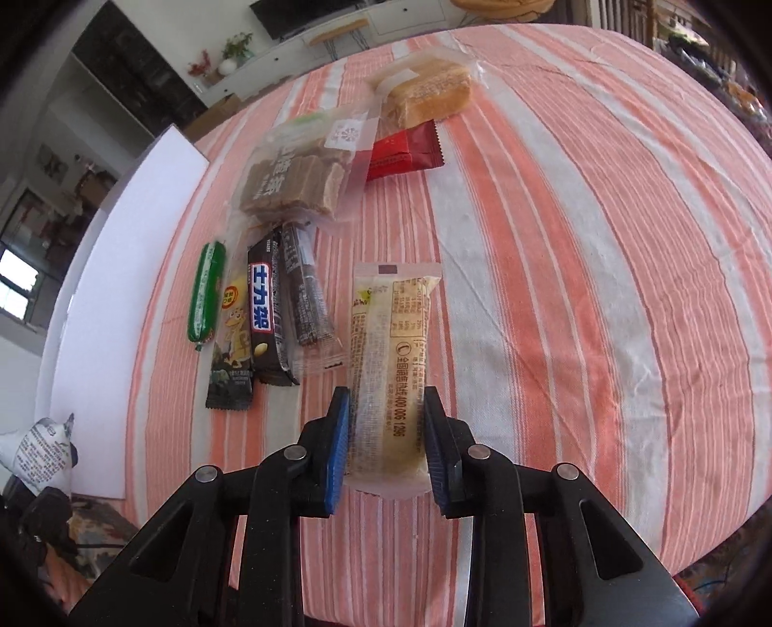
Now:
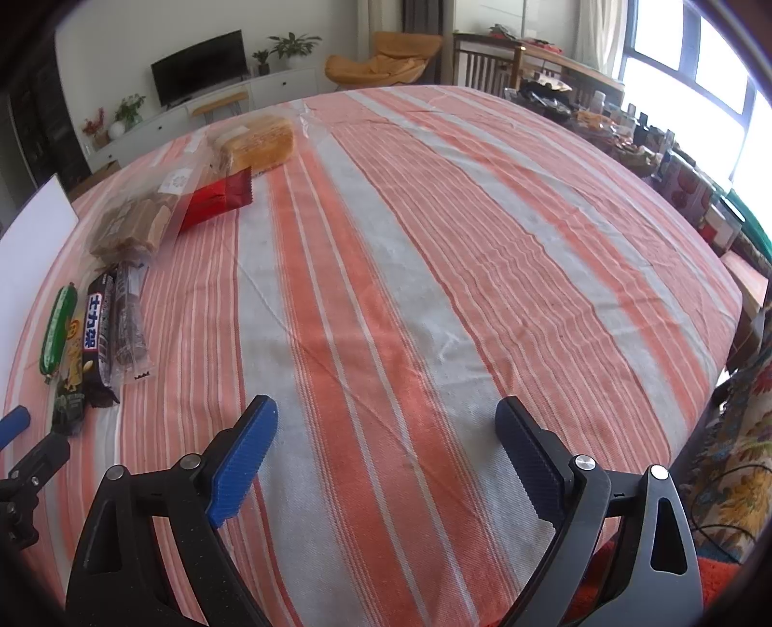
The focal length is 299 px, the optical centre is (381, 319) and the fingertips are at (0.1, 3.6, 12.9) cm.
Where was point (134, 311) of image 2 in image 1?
[314, 286]
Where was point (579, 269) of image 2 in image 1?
[747, 311]
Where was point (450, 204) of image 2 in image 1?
[650, 203]
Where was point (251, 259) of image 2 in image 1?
[454, 238]
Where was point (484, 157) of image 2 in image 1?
[669, 141]
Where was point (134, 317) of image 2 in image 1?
[315, 294]
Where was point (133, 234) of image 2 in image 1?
[301, 196]
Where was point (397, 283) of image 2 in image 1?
[609, 298]
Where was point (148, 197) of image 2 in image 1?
[313, 152]
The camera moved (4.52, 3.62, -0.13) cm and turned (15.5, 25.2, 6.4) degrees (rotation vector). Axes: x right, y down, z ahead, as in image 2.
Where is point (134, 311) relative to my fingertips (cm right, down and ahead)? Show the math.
In image 1: (314, 286)
Lens distortion: large, but it has little effect on this depth
With the camera's turn undone = (314, 286) rotated by (-15.5, -25.2, -6.4) degrees = (147, 389)
Shift in y = 389 - 311 = 78 px
Pixels from centre = 389 - 319 = 70 px
Depth = (focal length * move down - pixels from centre * move ahead) / shift = (299 * 3.62 - 70 * (-0.13)) / 78 = (1082.38 - (-9.1)) / 78 = 1091.48 / 78 = 14.0 cm
Right of the camera: about -15.6 cm
Down from the camera: about -0.5 cm
Offset = (right, down, depth) - fingertips = (-15.6, -0.5, 14.0) - (0.1, 3.6, 12.9) = (-15.7, -4.1, 1.1) cm
Between the fingers? no
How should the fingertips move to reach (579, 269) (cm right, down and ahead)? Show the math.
In image 1: (747, 311)
Lens distortion: too large to triangulate
Estimated depth: about 16.1 cm
Right of the camera: about 12.8 cm
Down from the camera: about -3.2 cm
Offset = (right, down, depth) - fingertips = (12.8, -3.2, 16.1) - (0.1, 3.6, 12.9) = (12.7, -6.8, 3.2) cm
Between the fingers? no
